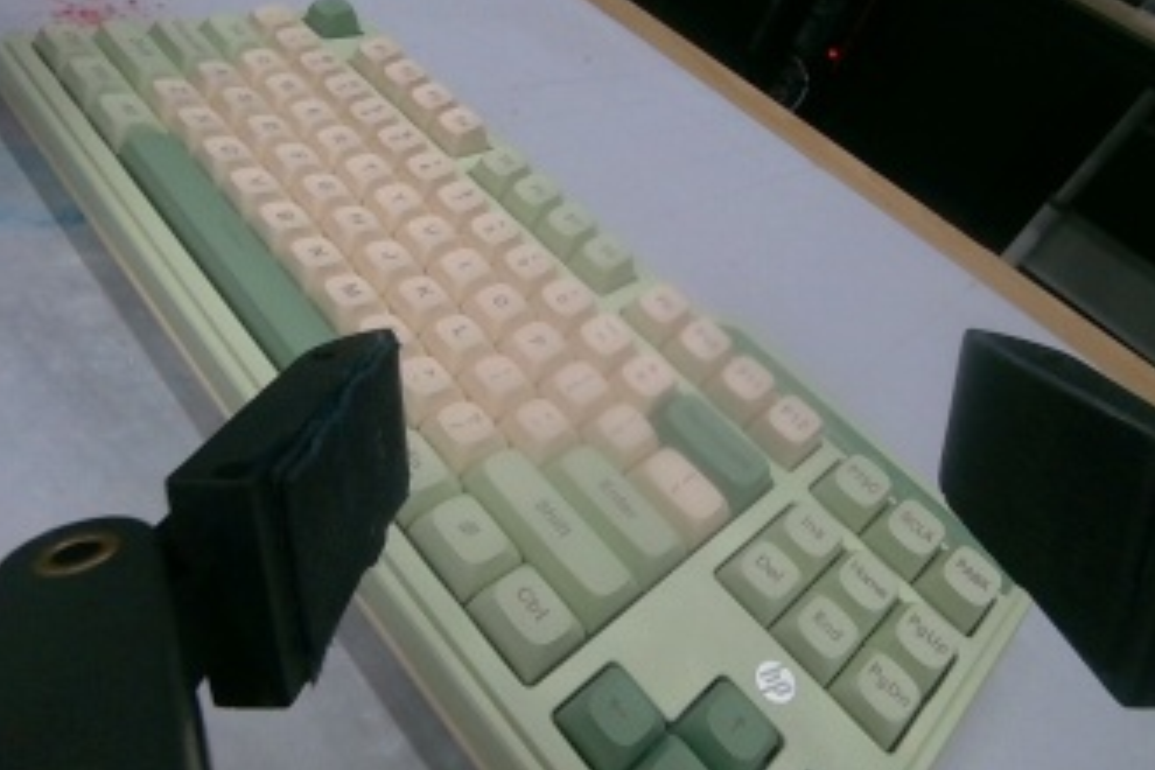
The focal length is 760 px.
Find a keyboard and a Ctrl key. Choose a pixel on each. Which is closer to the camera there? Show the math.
Keyboard: pixel (673, 589), depth ≈ 19.1 cm
Ctrl key: pixel (519, 610), depth ≈ 16.9 cm
Depths: 16.9 < 19.1
Answer: Ctrl key
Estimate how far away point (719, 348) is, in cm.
24.3
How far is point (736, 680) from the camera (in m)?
0.18
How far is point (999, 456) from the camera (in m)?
0.09
